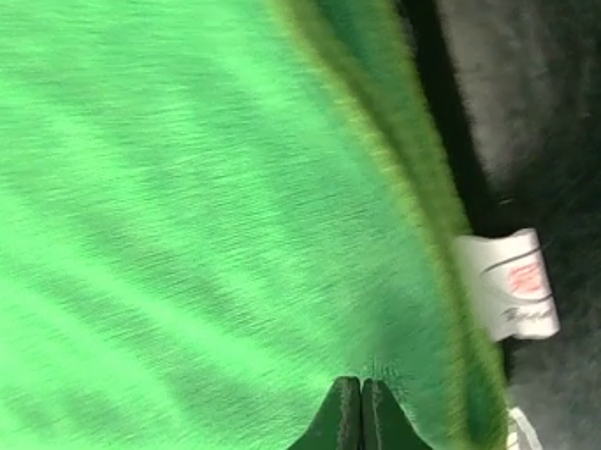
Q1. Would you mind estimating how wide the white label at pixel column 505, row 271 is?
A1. The breadth of the white label at pixel column 505, row 271 is about 16 millimeters.

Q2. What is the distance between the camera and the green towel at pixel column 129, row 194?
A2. From where the picture was taken, the green towel at pixel column 129, row 194 is about 160 millimeters away.

